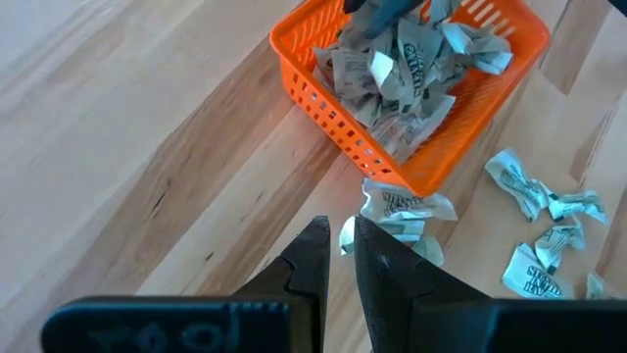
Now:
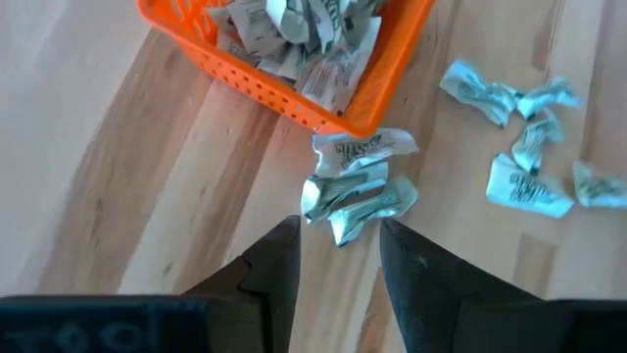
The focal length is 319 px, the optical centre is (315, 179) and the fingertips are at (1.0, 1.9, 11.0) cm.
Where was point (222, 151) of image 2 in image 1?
[285, 167]
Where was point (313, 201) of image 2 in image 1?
[351, 237]
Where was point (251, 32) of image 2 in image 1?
[343, 77]
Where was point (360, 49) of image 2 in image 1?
[430, 118]
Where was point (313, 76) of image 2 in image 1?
[381, 128]
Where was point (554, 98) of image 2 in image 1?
[583, 208]
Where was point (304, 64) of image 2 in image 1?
[378, 115]
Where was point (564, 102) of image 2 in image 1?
[592, 215]
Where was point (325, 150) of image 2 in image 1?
[373, 195]
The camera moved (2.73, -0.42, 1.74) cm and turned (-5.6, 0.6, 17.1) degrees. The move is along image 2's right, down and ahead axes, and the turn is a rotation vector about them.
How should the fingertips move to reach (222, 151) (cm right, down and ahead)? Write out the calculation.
Same point in image 1: (285, 167)
Lens distortion: small
Corrected for the turn = (285, 167) rotated by (5.6, -0.6, -17.1) degrees = (275, 146)
Parallax in x = 275 - 222 = 53 px
Pixels from centre = 275 - 315 = -40 px
Depth = (focal length * move right - pixels from centre * move ahead) / parallax = (319 * 2.73 - (-40) * 1.74) / 53 = (870.87 - (-69.6)) / 53 = 940.47 / 53 = 17.7 cm
Right of the camera = (x - centre x) * depth / focal length = (222 - 315) * 17.7 / 319 = -5.2 cm
Down from the camera = (y - centre y) * depth / focal length = (151 - 179) * 17.7 / 319 = -1.6 cm
From the fingertips = (right, down, depth) - fingertips = (-5.2, -1.6, 17.7) - (1.0, 1.9, 11.0) = (-6.2, -3.5, 6.7) cm
Between the fingers? no
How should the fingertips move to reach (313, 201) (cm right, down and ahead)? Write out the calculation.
Same point in image 1: (351, 237)
Lens distortion: small
Corrected for the turn = (351, 237) rotated by (5.6, -0.6, -17.1) degrees = (358, 193)
Parallax in x = 358 - 313 = 45 px
Pixels from centre = 358 - 315 = 43 px
Depth = (focal length * move right - pixels from centre * move ahead) / parallax = (319 * 2.73 - 43 * 1.74) / 45 = (870.87 - 74.82) / 45 = 796.05 / 45 = 17.7 cm
Right of the camera = (x - centre x) * depth / focal length = (313 - 315) * 17.7 / 319 = -0.1 cm
Down from the camera = (y - centre y) * depth / focal length = (201 - 179) * 17.7 / 319 = 1.2 cm
From the fingertips = (right, down, depth) - fingertips = (-0.1, 1.2, 17.7) - (1.0, 1.9, 11.0) = (-1.1, -0.7, 6.7) cm
Between the fingers? no
